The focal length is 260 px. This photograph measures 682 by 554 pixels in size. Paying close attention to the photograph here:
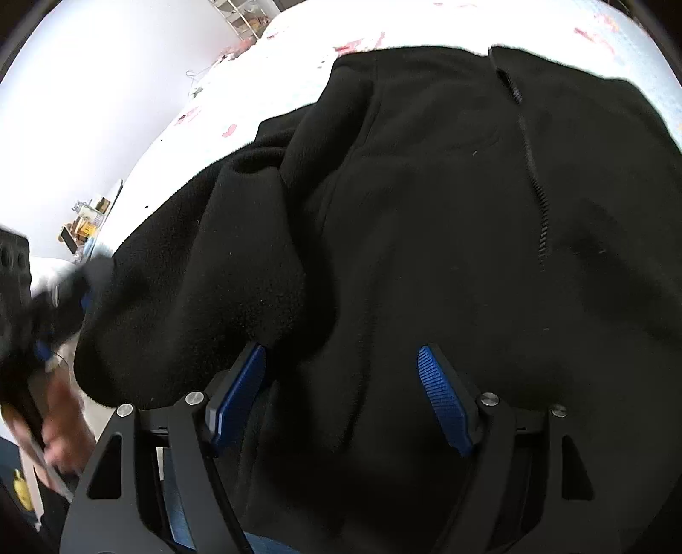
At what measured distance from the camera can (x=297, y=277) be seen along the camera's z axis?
0.13m

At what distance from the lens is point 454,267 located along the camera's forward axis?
0.13 meters

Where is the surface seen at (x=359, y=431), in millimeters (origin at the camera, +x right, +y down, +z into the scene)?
(10, 72, 112)

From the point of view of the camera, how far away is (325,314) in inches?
5.35

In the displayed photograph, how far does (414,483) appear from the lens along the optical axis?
0.307 ft

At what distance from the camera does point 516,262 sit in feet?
0.39

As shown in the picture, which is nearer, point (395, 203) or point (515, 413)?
point (515, 413)

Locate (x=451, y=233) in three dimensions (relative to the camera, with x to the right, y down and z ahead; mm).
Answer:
(62, -25, 134)

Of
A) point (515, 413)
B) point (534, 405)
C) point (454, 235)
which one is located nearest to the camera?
point (515, 413)

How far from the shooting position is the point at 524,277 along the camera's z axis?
11.6 cm

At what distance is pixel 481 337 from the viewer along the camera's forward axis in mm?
114

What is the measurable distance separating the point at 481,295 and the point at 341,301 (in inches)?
2.89

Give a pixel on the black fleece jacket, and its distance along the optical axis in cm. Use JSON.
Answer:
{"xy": [426, 213], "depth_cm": 14.2}

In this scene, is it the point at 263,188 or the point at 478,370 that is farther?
the point at 263,188

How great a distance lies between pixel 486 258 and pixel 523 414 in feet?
0.28

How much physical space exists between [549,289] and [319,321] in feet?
0.41

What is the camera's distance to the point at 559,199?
11.2 cm

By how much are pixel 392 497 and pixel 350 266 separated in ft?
0.40
